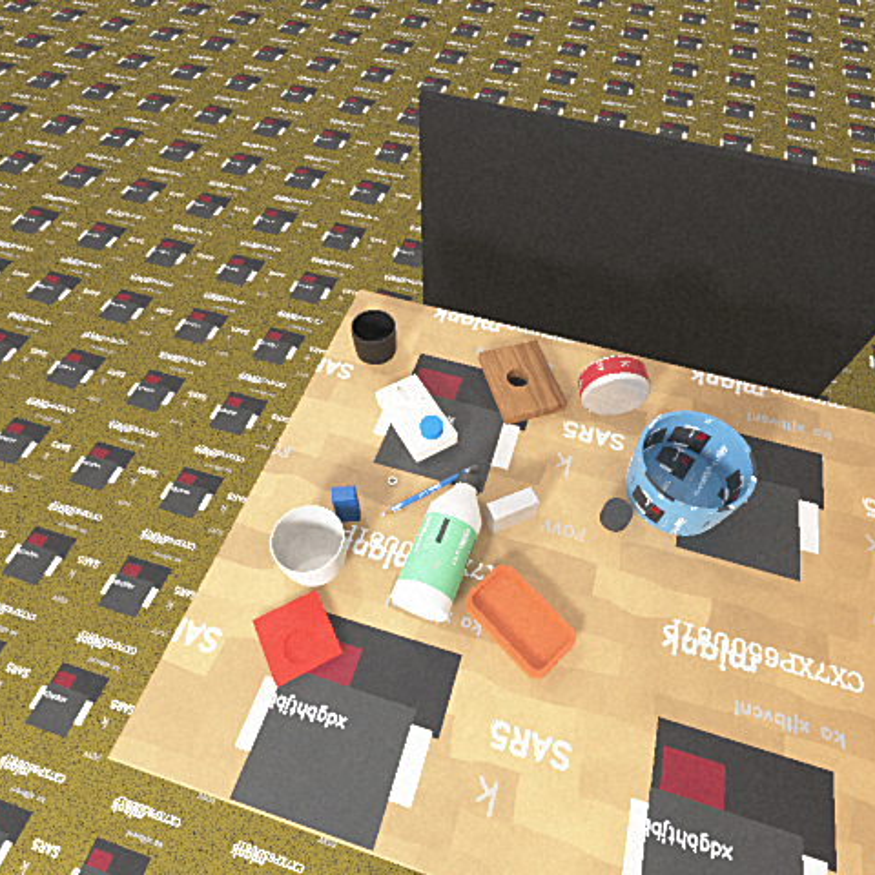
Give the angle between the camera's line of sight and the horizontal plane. 58 deg
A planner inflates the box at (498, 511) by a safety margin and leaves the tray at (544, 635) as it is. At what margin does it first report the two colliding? 43 mm
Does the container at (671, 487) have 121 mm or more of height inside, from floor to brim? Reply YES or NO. NO
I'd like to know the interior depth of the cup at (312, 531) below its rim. 48 mm
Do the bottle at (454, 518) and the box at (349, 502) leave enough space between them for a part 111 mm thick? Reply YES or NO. NO
